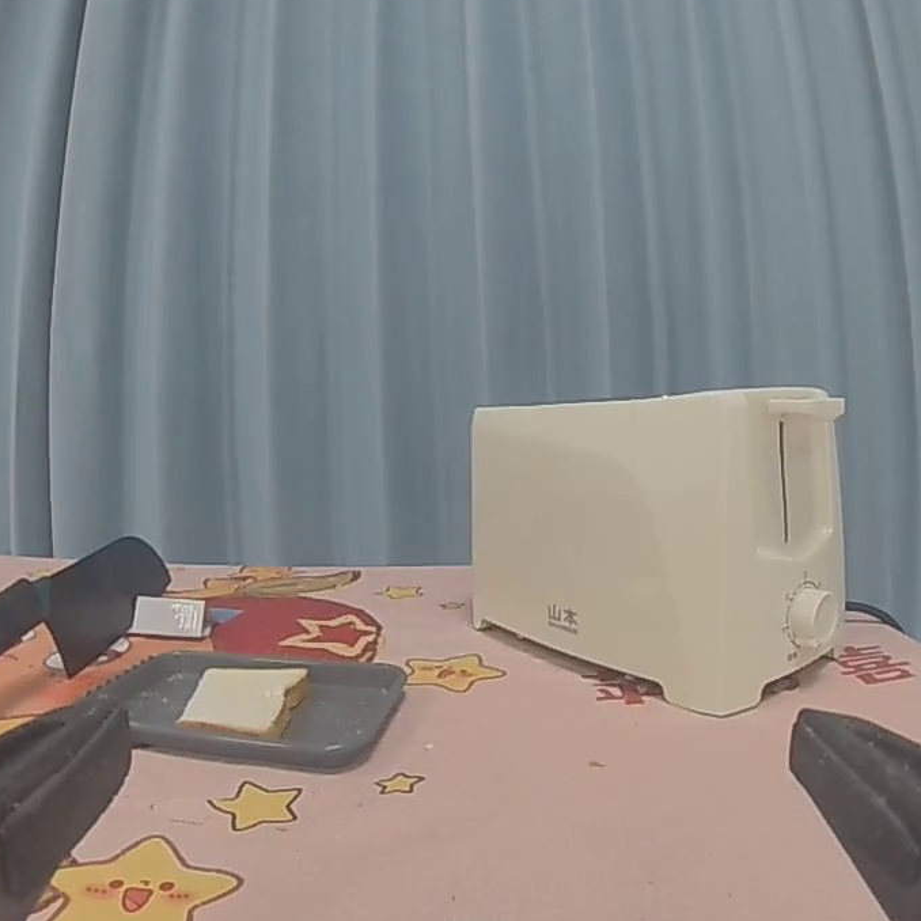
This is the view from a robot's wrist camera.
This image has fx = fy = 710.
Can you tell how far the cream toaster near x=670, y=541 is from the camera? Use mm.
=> The depth is 343 mm.
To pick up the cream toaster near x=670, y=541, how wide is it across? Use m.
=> My estimate is 0.150 m.
